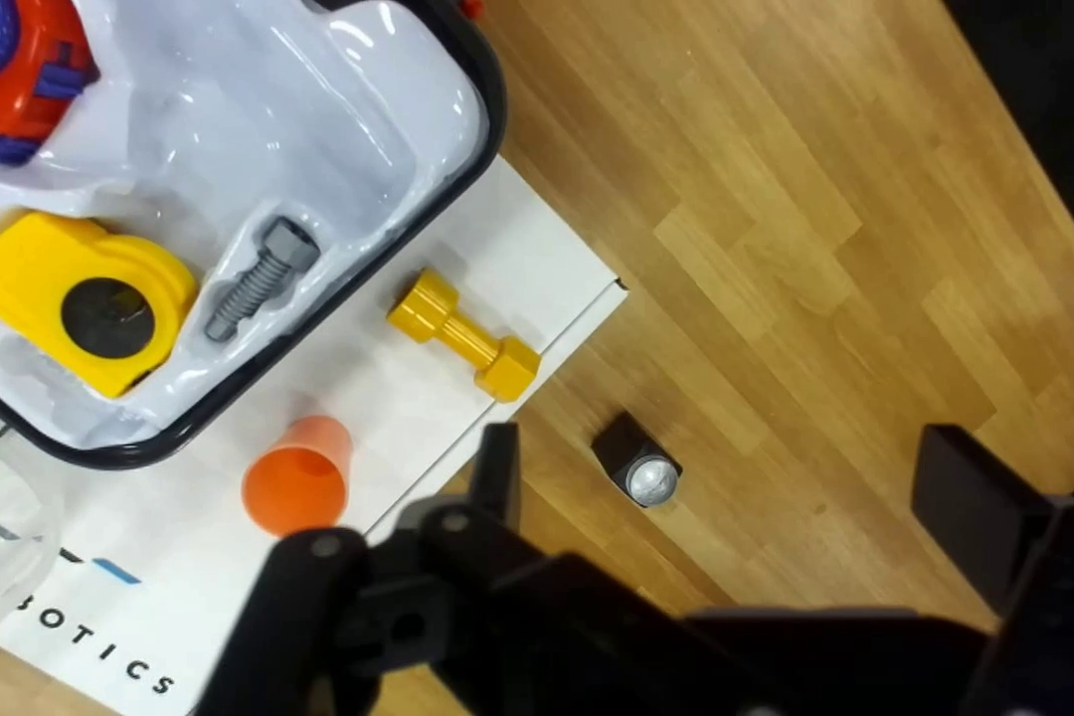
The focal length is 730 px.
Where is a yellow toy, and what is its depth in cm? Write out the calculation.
Position in the image: (33, 278)
Edge pixels: (39, 349), (124, 234)
Apparent size = √((124 - 39)² + (349 - 234)²) = 143 px
True size ≈ 5.0 cm
Distance = focal length × true size / apparent size = 730 × 5.0 / 143 = 25.5 cm
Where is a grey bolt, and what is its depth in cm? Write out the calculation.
Position in the image: (262, 281)
Edge pixels: (204, 332), (305, 231)
Apparent size = √((305 - 204)² + (332 - 231)²) = 143 px
True size ≈ 5.5 cm
Distance = focal length × true size / apparent size = 730 × 5.5 / 143 = 28.1 cm
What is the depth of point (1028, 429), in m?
0.573
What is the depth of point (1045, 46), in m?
1.382
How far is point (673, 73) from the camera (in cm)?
43.9
